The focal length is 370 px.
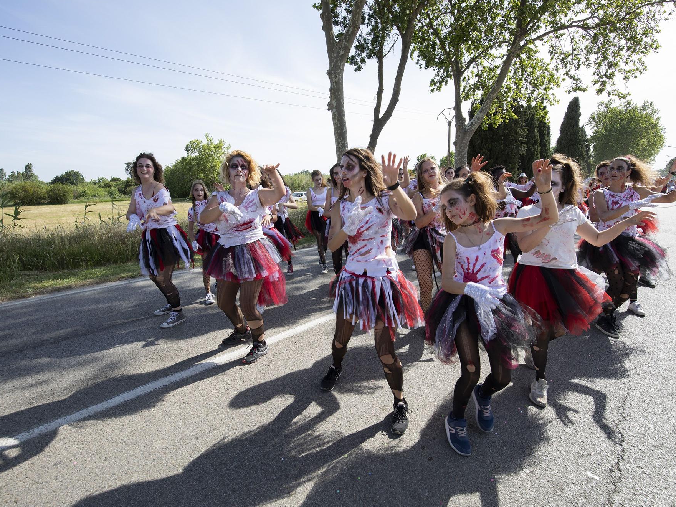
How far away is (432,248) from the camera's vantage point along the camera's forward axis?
4.30 metres

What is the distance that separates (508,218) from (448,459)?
168cm

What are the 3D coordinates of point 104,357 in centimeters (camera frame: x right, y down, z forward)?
(-247, 110, 397)

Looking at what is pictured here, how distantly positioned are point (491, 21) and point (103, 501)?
55.9 ft

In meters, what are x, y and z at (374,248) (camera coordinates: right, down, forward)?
(0.27, -0.03, 2.76)

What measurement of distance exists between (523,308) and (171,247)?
13.8 feet

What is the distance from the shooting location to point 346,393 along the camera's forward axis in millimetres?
3154

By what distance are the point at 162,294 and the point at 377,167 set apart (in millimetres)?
5000

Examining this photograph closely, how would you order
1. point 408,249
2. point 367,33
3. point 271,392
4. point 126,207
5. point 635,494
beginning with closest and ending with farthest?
point 635,494
point 271,392
point 408,249
point 367,33
point 126,207

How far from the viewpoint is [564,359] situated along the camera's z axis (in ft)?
12.1

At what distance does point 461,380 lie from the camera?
2.48 meters

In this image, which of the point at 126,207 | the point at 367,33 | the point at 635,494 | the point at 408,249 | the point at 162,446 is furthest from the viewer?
the point at 126,207

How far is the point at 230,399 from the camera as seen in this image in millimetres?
3123

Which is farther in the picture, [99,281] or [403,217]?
[99,281]

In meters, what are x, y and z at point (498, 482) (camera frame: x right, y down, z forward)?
(0.95, 1.36, 2.18)

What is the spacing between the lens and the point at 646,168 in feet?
15.1

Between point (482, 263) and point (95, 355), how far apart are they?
13.2 feet

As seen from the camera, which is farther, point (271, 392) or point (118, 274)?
point (118, 274)

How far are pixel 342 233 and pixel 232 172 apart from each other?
5.24 feet

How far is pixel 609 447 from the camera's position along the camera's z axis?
7.98 feet

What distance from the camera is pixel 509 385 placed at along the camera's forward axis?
3258 mm

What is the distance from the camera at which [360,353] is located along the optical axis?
3.92m

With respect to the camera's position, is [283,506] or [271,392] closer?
[283,506]
